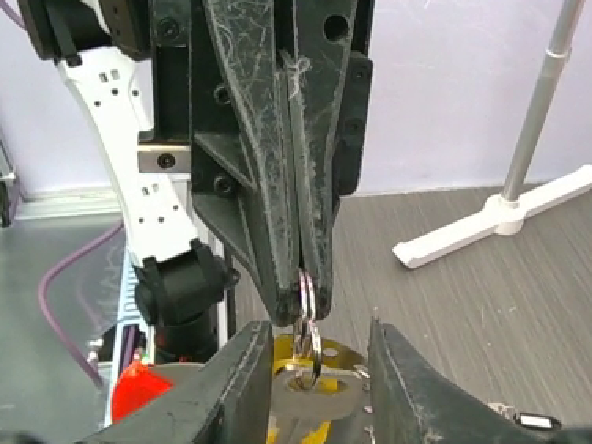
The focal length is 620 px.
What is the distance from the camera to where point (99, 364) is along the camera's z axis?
0.68 m

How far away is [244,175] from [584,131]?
35.65 inches

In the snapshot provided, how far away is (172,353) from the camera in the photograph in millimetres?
666

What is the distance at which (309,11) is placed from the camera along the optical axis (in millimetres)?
173

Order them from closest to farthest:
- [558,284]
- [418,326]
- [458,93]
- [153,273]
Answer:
[153,273] < [418,326] < [558,284] < [458,93]

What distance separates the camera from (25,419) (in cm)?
63.1

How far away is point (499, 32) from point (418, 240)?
12.06 inches

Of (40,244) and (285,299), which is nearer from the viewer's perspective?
(285,299)

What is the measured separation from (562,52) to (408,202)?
0.989 feet

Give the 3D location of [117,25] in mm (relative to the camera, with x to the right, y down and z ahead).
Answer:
(-91, -100, 327)

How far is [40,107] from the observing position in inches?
32.61

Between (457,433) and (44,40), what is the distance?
0.53m

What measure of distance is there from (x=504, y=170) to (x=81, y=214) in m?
0.65

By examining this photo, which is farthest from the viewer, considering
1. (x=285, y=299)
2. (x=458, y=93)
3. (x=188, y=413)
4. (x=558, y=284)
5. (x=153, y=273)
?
(x=458, y=93)

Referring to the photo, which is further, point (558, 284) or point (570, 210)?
point (570, 210)

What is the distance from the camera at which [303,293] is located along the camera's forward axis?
0.15m

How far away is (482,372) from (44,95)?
0.64 metres

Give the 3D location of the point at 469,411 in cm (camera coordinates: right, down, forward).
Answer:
(2.5, 2.7, 8.6)

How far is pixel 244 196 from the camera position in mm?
199

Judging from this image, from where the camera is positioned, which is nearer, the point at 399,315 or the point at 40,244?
the point at 399,315

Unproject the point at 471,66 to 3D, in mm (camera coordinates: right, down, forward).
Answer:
(246, -216, 866)

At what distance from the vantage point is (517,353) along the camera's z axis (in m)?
0.68

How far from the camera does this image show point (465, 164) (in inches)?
38.12
